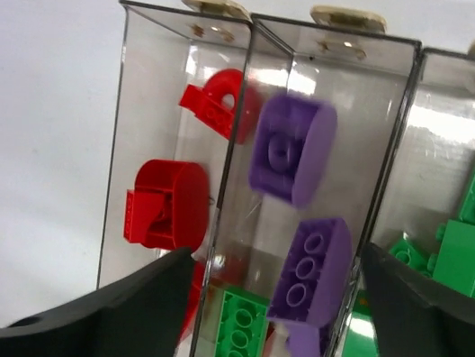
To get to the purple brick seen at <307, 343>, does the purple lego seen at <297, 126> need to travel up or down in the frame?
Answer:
down
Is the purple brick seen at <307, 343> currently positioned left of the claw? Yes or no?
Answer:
no
